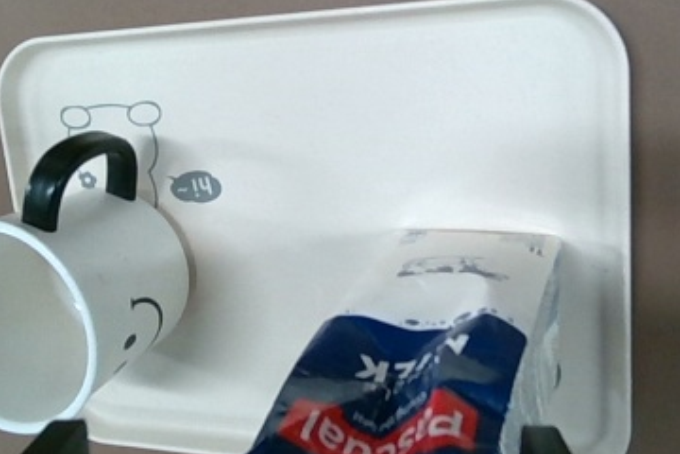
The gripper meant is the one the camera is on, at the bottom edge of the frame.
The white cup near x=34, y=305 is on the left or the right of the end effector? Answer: Left.
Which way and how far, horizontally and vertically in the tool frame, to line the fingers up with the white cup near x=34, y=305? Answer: 14.8 cm to the left, 2.6 cm down.
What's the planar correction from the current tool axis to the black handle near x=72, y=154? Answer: 11.0 cm to the left, 5.2 cm up.
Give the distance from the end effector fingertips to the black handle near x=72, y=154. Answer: 19.6 cm.
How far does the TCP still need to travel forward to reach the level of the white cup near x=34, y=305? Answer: 19.6 cm.
